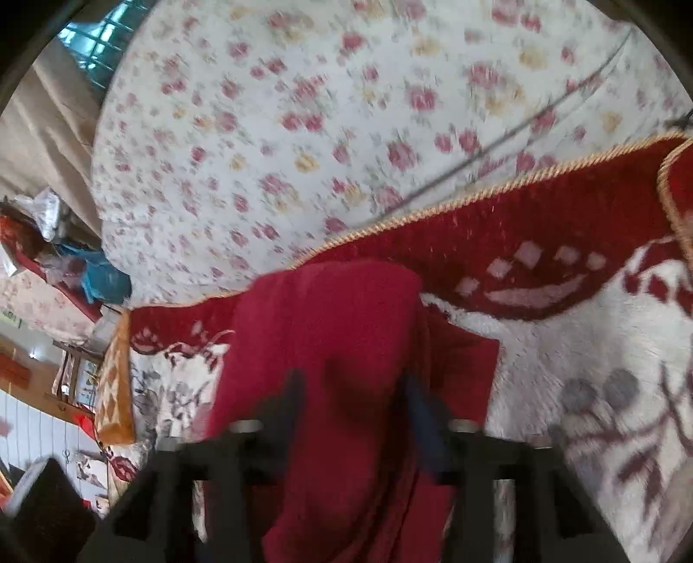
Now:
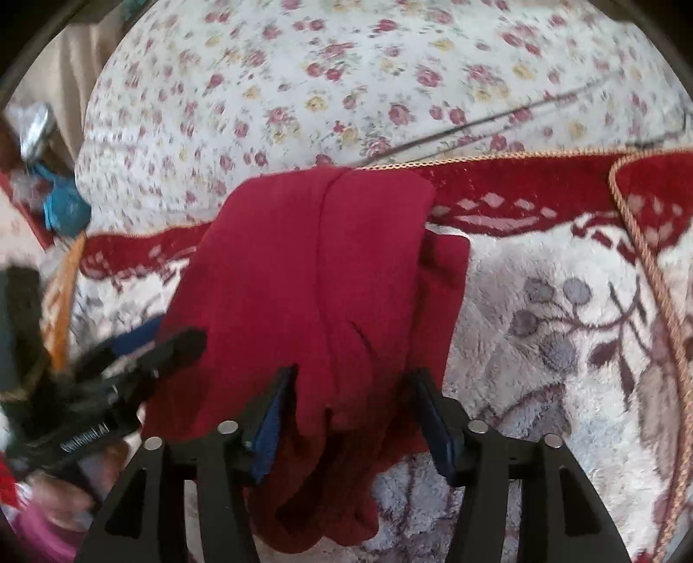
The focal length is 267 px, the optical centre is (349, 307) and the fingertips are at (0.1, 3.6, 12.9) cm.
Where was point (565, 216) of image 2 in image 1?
[615, 261]
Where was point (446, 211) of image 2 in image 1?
[475, 287]
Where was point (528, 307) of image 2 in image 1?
[561, 422]
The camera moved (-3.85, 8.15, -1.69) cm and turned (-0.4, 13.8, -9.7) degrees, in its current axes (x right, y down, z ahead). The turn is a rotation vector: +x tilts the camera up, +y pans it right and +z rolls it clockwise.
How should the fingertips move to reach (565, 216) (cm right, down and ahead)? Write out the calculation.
In image 1: (615, 261)
Lens distortion: too large to triangulate
Depth ~ 17.8 cm
Right of the camera ~ 20.3 cm
Down from the camera ~ -8.5 cm
Offset = (right, down, depth) - fingertips = (20.3, -8.5, 17.8) - (0.1, 3.6, 12.9) = (20.2, -12.1, 4.9) cm
Between the fingers? no
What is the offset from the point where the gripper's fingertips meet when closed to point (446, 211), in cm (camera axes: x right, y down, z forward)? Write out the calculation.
In image 1: (475, 287)
Lens distortion: too large to triangulate
Depth ~ 21.8 cm
Right of the camera ~ 8.8 cm
Down from the camera ~ -8.6 cm
Offset = (right, down, depth) - fingertips = (8.8, -8.6, 21.8) - (0.1, 3.6, 12.9) = (8.7, -12.2, 8.9) cm
Between the fingers? no
